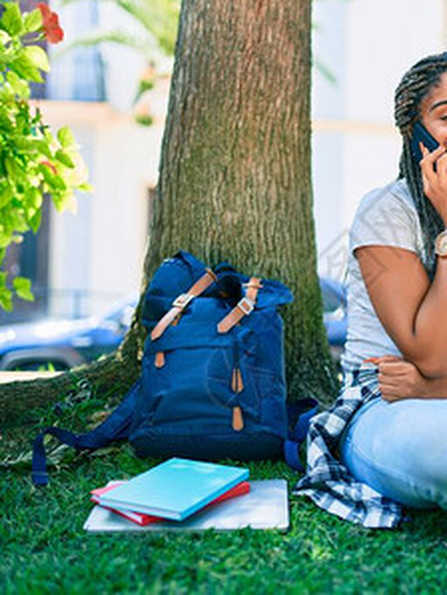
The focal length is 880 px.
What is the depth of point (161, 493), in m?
2.082
